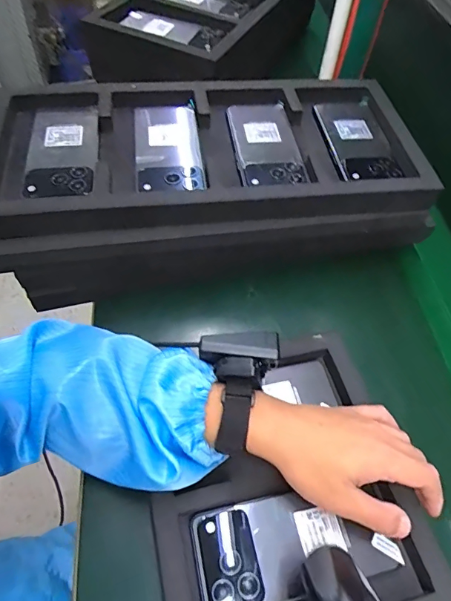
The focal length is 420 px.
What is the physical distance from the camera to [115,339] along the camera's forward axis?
0.363 meters

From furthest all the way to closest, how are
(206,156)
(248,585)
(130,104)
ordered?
(130,104) → (206,156) → (248,585)

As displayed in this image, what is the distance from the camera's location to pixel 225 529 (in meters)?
0.346

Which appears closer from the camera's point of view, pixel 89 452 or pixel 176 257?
pixel 89 452

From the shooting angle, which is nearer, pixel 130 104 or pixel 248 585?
pixel 248 585

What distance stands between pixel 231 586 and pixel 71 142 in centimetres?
48.1

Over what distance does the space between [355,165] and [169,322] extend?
29.0 centimetres

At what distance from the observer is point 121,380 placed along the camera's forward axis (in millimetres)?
331

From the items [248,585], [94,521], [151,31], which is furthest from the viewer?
[151,31]

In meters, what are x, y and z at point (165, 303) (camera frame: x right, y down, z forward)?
(-0.073, 0.004, 0.510)

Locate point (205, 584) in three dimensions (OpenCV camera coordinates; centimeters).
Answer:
(-1.5, 22.2, 32.8)

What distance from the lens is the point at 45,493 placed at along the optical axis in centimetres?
109.4

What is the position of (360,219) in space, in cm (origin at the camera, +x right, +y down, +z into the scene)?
(14.6, -8.7, 45.5)

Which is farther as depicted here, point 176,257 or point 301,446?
point 176,257

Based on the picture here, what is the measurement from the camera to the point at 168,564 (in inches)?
13.33

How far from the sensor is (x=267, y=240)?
0.458 meters

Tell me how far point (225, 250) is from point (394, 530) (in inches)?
11.74

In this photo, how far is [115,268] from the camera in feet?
1.484

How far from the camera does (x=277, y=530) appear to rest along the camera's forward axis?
35.0 centimetres

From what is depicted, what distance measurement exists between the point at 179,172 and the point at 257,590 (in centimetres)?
39.7

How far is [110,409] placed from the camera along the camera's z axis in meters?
0.323

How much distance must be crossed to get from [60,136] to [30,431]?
0.350 metres

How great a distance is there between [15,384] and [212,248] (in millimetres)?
235
